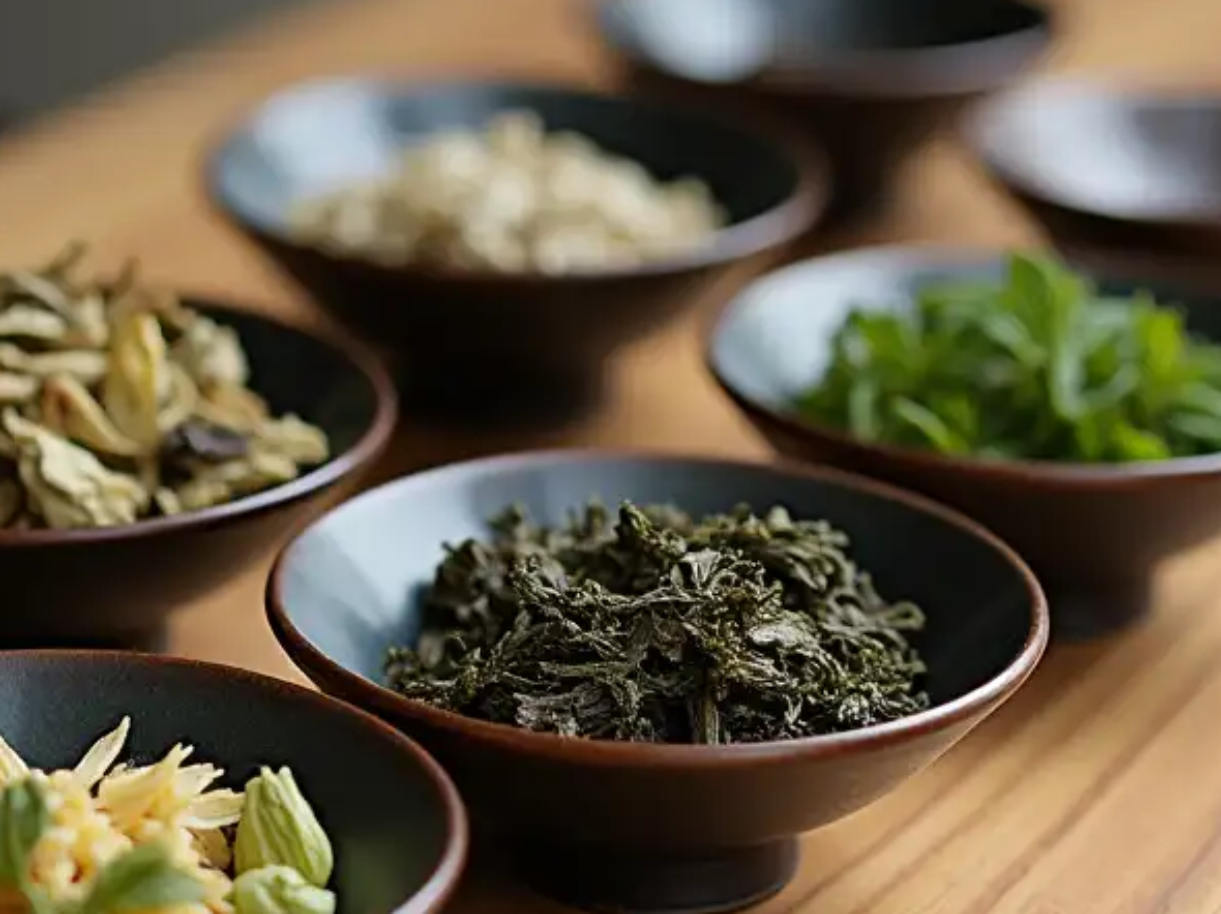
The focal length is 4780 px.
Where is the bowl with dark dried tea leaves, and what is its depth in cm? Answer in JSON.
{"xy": [657, 656], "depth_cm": 67.8}
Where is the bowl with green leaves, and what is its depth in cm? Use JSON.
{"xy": [1044, 400], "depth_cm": 78.4}
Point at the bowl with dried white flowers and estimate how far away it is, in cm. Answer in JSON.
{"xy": [42, 888], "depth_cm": 61.3}
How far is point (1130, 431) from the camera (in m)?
0.772
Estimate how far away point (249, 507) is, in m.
0.722
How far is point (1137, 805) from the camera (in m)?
0.722
